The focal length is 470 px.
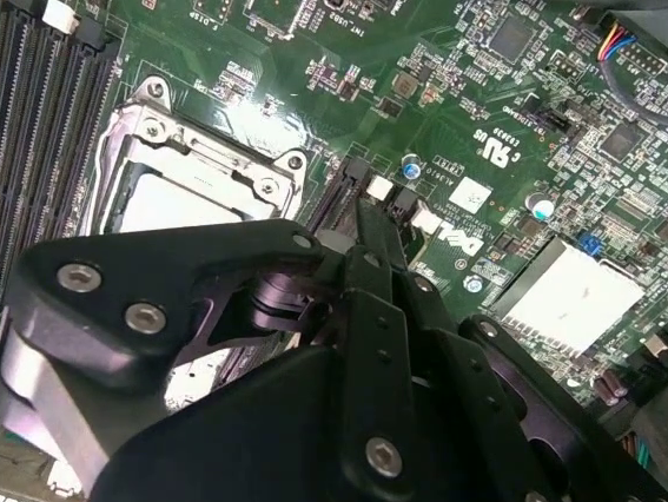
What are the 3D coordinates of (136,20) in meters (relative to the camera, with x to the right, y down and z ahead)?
(-0.067, -0.077, 0.155)

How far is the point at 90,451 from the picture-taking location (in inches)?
2.45

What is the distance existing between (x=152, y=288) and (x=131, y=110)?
0.11m

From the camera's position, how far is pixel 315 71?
0.534 feet

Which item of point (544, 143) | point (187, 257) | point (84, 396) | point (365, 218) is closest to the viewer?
point (84, 396)

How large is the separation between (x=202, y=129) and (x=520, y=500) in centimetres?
15.4

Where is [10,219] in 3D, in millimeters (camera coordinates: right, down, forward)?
(-135, -13, 193)

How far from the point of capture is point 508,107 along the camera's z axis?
167mm

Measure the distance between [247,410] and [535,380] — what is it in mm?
72

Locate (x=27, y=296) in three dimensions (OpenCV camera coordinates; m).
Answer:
(-0.044, 0.007, 0.067)

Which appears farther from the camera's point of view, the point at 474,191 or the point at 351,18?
the point at 474,191

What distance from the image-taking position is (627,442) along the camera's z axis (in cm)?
21.6

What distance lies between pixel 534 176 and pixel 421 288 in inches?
3.26

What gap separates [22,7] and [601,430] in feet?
0.63

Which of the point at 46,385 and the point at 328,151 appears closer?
the point at 46,385

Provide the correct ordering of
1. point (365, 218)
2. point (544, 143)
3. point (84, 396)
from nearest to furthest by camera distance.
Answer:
point (84, 396)
point (365, 218)
point (544, 143)

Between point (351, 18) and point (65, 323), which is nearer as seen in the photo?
point (65, 323)

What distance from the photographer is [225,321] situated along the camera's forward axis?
0.11 metres

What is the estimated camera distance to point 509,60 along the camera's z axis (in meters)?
0.16

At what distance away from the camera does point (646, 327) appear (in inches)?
8.46

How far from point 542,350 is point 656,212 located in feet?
0.26

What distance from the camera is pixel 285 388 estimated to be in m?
0.08

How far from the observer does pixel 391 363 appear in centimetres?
8.4
